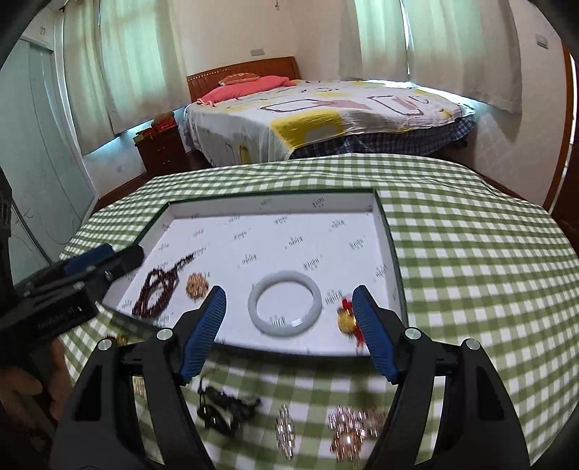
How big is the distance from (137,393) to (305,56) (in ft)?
9.844

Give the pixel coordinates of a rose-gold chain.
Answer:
(353, 430)

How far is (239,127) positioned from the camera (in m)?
0.686

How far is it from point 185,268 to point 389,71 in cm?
188.1

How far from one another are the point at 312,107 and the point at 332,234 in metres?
0.542

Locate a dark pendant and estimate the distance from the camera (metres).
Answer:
[224,409], 0.129 metres

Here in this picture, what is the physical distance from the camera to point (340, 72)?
5.675 feet

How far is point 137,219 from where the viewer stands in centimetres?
38.8

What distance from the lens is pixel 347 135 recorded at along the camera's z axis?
60.6cm

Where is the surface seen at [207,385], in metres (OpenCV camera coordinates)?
(-0.071, 0.131, 0.150)

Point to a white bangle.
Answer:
(286, 307)

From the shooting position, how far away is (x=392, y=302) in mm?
179

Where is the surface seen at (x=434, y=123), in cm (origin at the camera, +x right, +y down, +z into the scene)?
(68.2, -52.2, 79.8)

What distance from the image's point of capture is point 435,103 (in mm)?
896

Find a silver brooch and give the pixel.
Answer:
(286,432)

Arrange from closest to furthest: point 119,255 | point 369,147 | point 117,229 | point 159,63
point 119,255
point 117,229
point 369,147
point 159,63

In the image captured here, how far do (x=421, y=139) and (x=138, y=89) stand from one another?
248.3cm

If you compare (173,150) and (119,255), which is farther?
(173,150)

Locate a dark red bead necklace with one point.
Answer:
[157, 289]

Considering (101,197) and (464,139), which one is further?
(101,197)

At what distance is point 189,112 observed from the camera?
5.676 feet

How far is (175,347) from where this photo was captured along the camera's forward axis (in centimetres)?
6.7

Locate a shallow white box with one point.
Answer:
[384,231]
